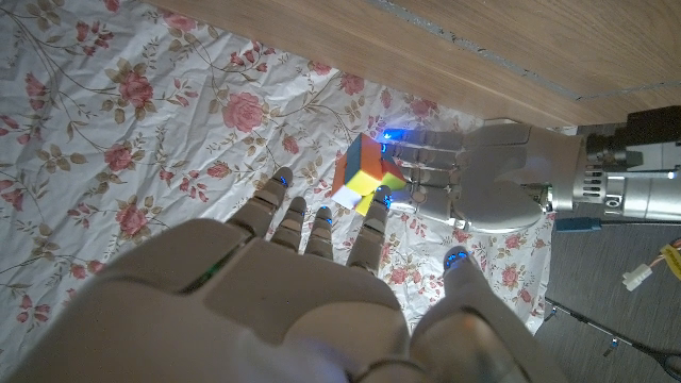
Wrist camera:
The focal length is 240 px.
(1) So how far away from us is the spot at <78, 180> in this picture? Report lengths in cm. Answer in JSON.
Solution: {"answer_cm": 45.4}
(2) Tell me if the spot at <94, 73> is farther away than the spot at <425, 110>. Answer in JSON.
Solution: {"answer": false}
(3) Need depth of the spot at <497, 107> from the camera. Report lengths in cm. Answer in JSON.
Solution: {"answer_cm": 63.9}
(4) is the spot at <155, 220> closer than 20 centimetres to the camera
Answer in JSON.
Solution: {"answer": false}
